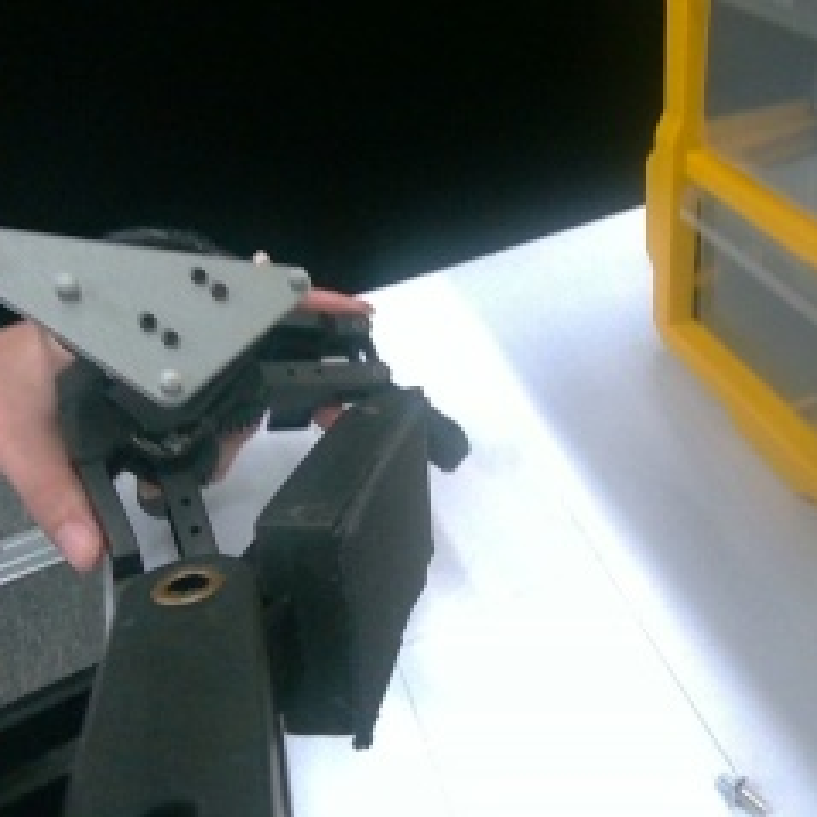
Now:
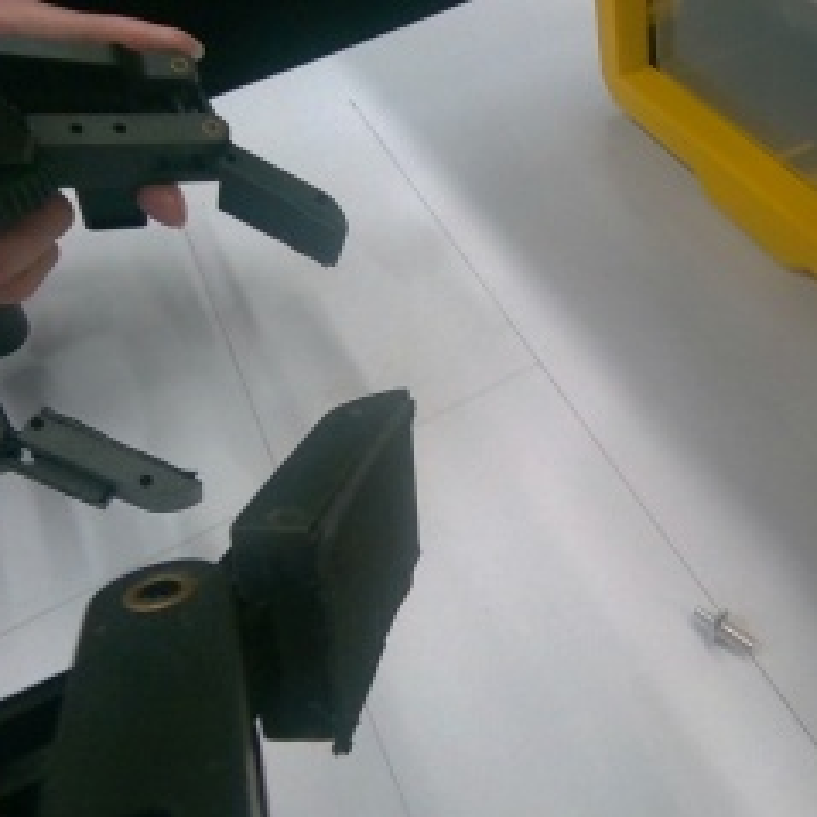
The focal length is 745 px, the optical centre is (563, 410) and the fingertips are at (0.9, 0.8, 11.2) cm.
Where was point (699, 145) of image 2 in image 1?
[730, 389]
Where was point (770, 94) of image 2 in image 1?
[786, 360]
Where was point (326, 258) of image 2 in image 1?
[451, 472]
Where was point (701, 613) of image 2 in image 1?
[724, 778]
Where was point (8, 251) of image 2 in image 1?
[230, 458]
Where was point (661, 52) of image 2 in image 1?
[702, 309]
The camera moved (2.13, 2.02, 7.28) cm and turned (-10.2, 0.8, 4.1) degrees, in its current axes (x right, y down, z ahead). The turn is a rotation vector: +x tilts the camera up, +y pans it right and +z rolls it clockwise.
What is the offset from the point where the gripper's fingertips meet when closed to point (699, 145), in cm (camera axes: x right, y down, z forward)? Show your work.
In image 1: (730, 389)
Lens distortion: small
Corrected for the turn = (730, 389) rotated by (10.2, -0.8, -4.1) degrees = (716, 243)
Parallax in y = 243 - 145 = 98 px
Pixels from centre = 243 - 410 = -167 px
Depth = (focal length * move down - pixels from centre * move ahead) / parallax = (745 * 2.02 - (-167) * 7.28) / 98 = (1504.9 - (-1215.76)) / 98 = 2720.66 / 98 = 27.8 cm
Right of the camera = (x - centre x) * depth / focal length = (699 - 563) * 27.8 / 745 = 5.1 cm
Down from the camera = (y - centre y) * depth / focal length = (145 - 410) * 27.8 / 745 = -9.9 cm
Offset = (right, down, depth) - fingertips = (5.1, -9.9, 27.8) - (0.9, 0.8, 11.2) = (4.2, -10.7, 16.6) cm
Between the fingers? no
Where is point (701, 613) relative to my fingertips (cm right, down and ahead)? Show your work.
In image 1: (724, 778)
Lens distortion: small
Corrected for the turn = (724, 778) rotated by (10.2, -0.8, -4.1) degrees = (723, 613)
Parallax in x = 723 - 701 = 22 px
Pixels from centre = 723 - 563 = 160 px
Depth = (focal length * move right - pixels from centre * move ahead) / parallax = (745 * 2.13 - 160 * 7.28) / 22 = (1586.85 - 1164.8) / 22 = 422.05 / 22 = 19.2 cm
Right of the camera = (x - centre x) * depth / focal length = (701 - 563) * 19.2 / 745 = 3.6 cm
Down from the camera = (y - centre y) * depth / focal length = (613 - 410) * 19.2 / 745 = 5.2 cm
Offset = (right, down, depth) - fingertips = (3.6, 5.2, 19.2) - (0.9, 0.8, 11.2) = (2.7, 4.4, 8.0) cm
Between the fingers? no
